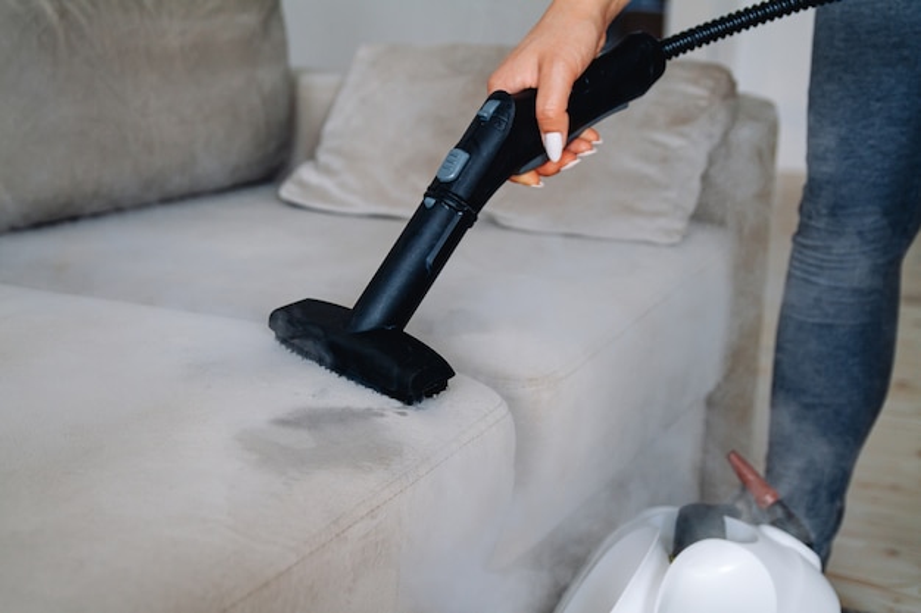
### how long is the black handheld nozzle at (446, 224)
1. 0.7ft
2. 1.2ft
2

